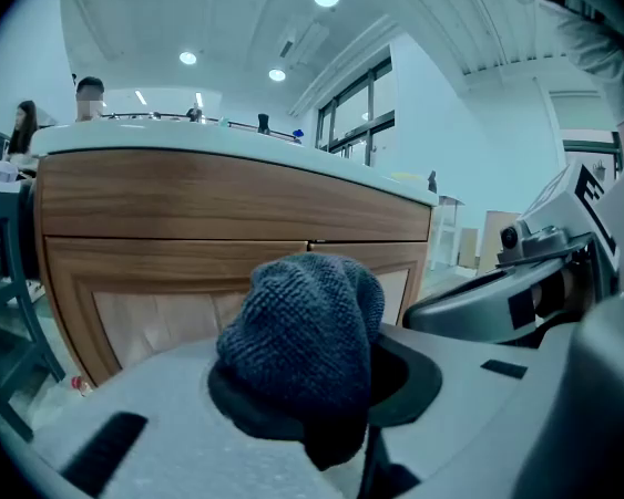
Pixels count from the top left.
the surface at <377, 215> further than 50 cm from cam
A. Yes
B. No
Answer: B
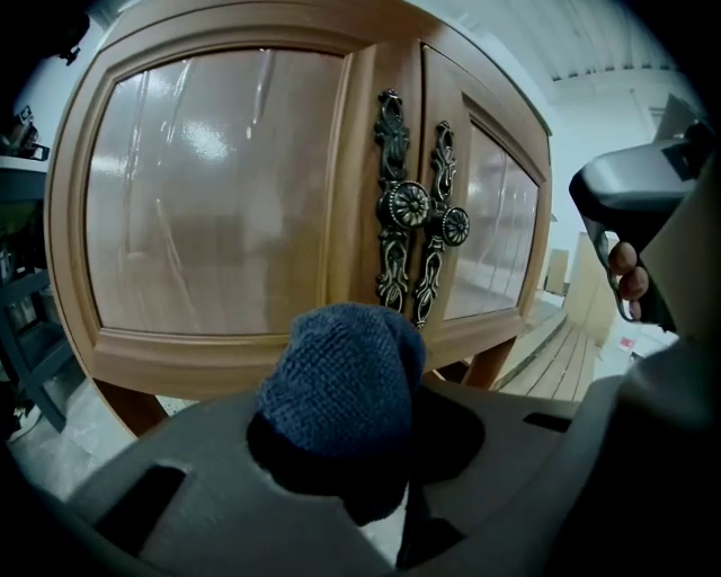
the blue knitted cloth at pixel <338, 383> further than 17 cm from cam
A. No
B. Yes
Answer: A
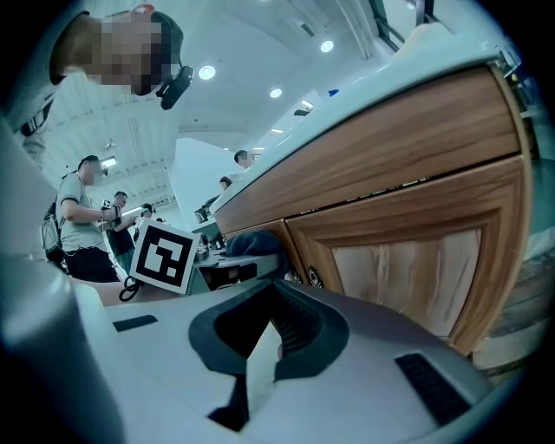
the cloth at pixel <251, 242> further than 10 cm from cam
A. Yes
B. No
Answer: A
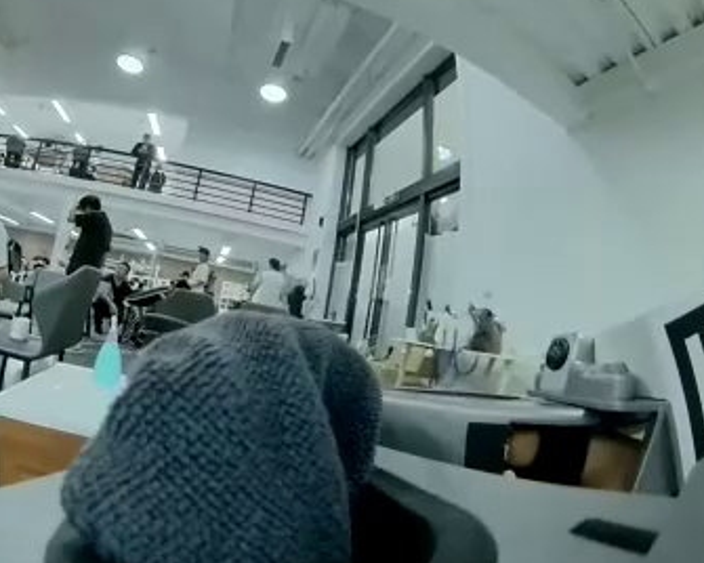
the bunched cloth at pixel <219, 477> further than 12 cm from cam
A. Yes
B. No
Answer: B
